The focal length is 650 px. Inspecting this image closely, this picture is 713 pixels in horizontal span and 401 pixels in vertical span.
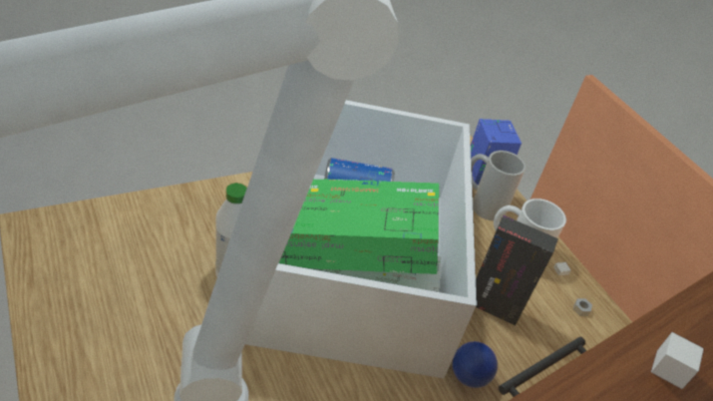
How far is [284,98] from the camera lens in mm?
521

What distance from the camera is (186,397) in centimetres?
75.3

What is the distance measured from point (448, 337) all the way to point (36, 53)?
637 mm

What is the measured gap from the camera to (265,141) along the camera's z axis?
0.557 meters

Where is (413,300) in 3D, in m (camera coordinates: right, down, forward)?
(0.073, 0.128, 0.829)

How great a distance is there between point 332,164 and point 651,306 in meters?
0.816

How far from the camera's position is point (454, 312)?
32.92 inches

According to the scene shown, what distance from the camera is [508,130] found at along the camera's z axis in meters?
1.221

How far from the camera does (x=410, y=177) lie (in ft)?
3.929

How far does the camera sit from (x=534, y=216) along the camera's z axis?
1.123m

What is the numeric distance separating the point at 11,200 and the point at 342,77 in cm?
184.9

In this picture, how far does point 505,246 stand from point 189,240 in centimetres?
49.7

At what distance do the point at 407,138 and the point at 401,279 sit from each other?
30.2 cm

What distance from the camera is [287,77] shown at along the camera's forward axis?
51.6 cm

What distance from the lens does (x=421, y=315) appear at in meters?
0.847

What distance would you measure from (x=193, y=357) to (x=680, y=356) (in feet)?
1.679

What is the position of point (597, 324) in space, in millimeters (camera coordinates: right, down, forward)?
(396, 203, 1054)

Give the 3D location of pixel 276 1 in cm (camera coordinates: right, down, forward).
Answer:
(-5.4, -13.5, 44.3)
